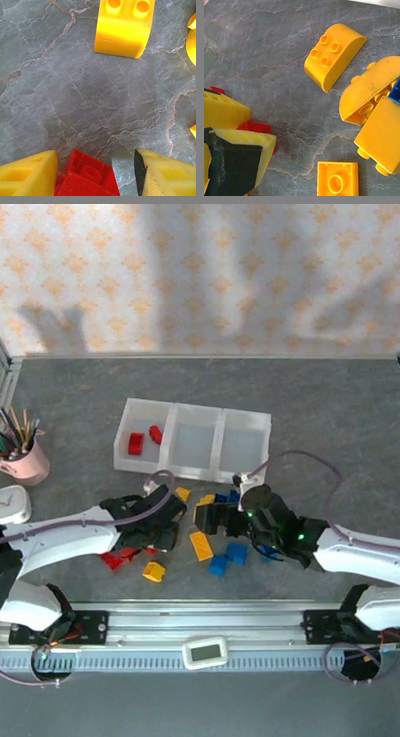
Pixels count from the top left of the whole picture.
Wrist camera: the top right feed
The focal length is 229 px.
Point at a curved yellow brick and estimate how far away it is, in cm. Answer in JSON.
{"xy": [334, 54], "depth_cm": 20.5}
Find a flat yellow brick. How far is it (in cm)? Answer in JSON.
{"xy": [337, 185], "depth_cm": 17.6}
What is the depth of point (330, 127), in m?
0.206
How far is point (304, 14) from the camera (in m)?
0.272
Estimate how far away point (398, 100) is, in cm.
14.4
